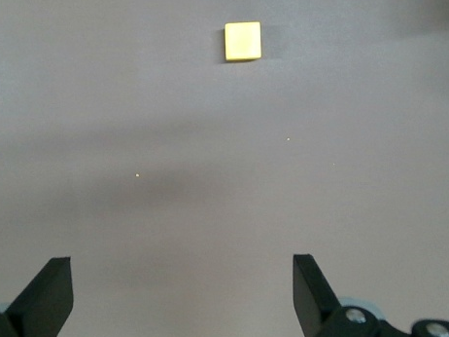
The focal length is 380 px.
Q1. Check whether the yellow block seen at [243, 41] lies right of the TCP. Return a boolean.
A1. True

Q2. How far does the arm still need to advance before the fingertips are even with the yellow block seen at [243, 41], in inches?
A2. 15.4

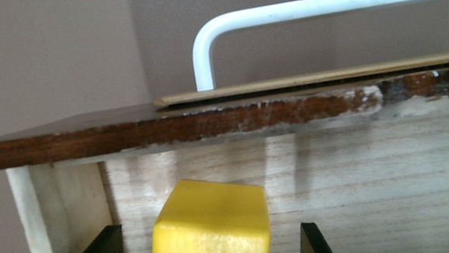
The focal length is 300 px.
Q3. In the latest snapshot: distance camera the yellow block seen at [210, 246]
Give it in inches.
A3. 4.6

